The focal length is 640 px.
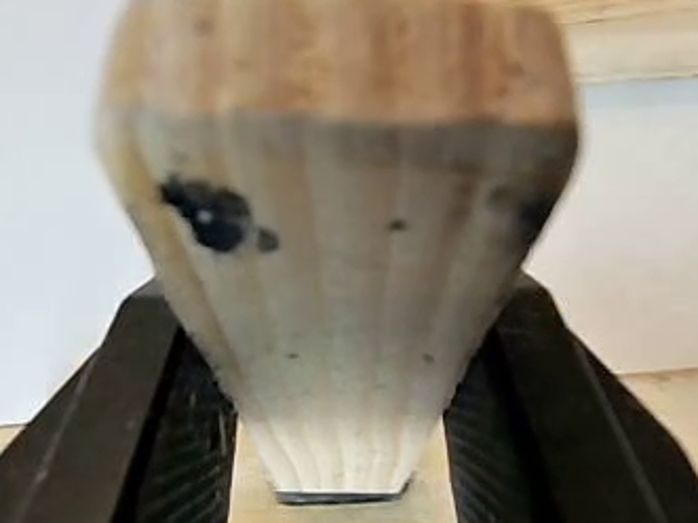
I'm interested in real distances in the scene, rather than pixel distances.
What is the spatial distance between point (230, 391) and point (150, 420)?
0.59 inches

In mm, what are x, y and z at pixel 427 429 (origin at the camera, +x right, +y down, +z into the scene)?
(10, 22, 86)

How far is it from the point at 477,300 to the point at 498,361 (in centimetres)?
1.3

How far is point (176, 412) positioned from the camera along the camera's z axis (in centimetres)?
6.3

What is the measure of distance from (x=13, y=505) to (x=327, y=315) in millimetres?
32

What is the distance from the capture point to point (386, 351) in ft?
0.21

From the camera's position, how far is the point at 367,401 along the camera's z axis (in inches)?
3.01

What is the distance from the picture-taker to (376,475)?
10.3 cm

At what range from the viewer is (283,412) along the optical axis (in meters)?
0.08

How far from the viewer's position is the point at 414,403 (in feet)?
0.25

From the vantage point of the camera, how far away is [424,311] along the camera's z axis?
0.06 meters

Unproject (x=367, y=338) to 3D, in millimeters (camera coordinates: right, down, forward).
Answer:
(2, 7, 63)

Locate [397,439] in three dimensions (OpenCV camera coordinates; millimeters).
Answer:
(6, 24, 89)

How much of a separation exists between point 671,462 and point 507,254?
0.03 meters

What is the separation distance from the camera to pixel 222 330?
6.2cm

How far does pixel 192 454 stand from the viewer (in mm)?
67

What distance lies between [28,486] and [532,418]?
0.152ft

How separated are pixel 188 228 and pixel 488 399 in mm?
37
